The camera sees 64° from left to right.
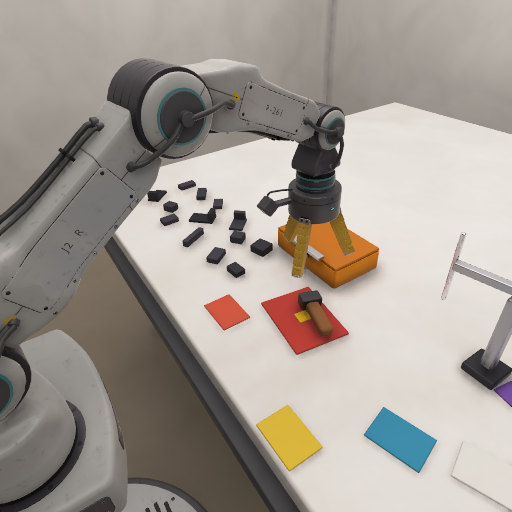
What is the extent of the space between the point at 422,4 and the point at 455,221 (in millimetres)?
1594

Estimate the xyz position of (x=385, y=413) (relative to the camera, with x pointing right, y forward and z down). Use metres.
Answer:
(0.211, 0.661, 0.256)

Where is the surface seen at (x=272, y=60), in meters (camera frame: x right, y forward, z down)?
(0.104, 2.565, -1.235)

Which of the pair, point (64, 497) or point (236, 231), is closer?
point (64, 497)

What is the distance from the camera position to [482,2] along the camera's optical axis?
187.3cm

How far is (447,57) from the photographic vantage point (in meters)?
2.10

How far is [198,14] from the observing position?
7.182ft

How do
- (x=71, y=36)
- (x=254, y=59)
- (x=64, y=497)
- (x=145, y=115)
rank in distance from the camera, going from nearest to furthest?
(x=145, y=115), (x=64, y=497), (x=71, y=36), (x=254, y=59)

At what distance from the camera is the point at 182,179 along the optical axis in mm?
1413

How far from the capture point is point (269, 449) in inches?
24.62

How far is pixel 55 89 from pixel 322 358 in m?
1.94

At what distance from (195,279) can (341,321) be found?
1.161 ft

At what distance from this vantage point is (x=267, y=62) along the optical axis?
255.2 centimetres

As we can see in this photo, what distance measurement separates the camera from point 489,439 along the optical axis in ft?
2.04

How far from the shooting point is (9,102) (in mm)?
1913

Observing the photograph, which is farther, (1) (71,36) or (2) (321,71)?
(2) (321,71)

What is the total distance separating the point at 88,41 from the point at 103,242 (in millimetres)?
1964

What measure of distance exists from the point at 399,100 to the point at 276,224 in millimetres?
1733

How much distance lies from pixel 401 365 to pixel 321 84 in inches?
100.71

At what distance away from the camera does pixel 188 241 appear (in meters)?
1.07

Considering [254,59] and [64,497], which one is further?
[254,59]

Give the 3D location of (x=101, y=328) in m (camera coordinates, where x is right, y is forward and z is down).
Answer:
(-0.703, 1.849, 0.330)

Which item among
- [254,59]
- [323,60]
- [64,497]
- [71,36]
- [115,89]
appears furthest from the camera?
[323,60]
